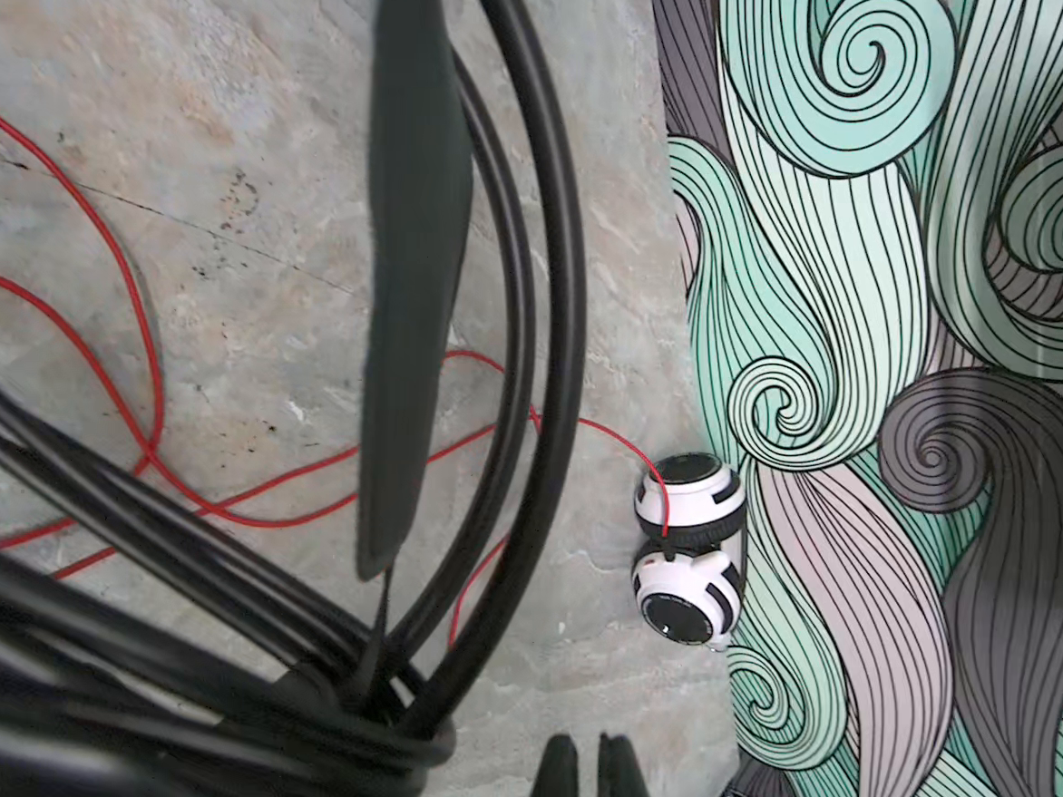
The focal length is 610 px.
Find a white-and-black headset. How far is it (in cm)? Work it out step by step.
Pixel: (691, 558)
Edges: (640, 548), (743, 552)
Span in the image = sqrt((743 - 640)**2 + (552 - 548)**2) = 103 px
Actual span ~ 9.0 cm
Depth = focal length * actual span / span in the image = 610 * 9.0 / 103 = 53.3 cm
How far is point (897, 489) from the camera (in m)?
0.583
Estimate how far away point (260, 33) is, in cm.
32.4
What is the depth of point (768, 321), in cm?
62.5
